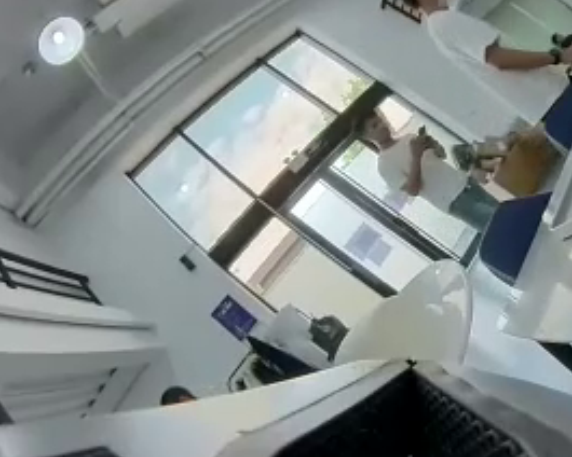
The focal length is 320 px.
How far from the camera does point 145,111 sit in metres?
4.366

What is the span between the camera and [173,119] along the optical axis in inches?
179.95

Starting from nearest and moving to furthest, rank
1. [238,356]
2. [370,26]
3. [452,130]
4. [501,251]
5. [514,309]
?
[514,309] < [501,251] < [238,356] < [452,130] < [370,26]

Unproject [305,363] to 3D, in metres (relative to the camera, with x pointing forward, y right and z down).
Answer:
(2.754, 0.119, 1.143)

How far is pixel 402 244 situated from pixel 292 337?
172.4 centimetres

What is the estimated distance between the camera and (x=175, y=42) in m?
4.462

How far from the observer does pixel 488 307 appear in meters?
2.913

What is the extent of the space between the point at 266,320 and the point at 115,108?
311.7 cm

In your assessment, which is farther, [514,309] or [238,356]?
[238,356]

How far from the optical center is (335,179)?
4146mm

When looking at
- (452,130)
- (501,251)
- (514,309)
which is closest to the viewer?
(514,309)

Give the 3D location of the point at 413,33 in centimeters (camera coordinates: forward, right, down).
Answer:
(439.5, 183.3, -314.8)

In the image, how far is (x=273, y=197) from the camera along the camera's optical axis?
4.188 meters

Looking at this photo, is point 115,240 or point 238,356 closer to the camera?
point 238,356

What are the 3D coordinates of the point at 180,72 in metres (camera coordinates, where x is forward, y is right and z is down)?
(4.336, -1.525, -2.041)

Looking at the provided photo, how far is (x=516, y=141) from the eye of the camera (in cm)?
307.9

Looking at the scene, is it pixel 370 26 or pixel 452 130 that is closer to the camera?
pixel 452 130

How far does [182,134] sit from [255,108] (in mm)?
1065

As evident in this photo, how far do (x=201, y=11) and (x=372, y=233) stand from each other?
4.011 m

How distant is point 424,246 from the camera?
3.748m

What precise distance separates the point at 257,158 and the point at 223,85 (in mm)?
1355

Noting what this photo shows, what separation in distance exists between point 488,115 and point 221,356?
15.026 feet

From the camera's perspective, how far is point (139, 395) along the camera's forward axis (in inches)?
136.76
